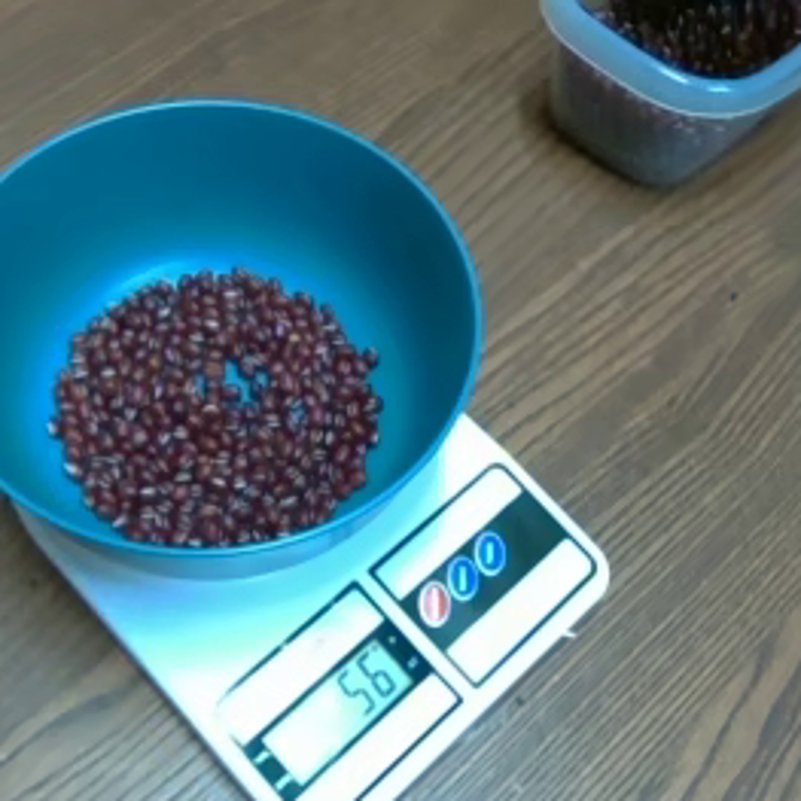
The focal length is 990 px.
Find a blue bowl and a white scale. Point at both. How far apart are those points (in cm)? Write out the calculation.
Blue bowl: at (190, 187), depth ≈ 35.8 cm
White scale: at (330, 662), depth ≈ 33.8 cm
Offset across the image ≈ 17.6 cm
Depth offset = 35.8 − 33.8 = 2.0 cm
Straight-line distance = √(offset across the image² + depth offset²) = √(17.6² + 2.0²) = 17.7 cm
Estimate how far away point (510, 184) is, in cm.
46.6
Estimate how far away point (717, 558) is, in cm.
38.4
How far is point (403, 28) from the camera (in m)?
0.511
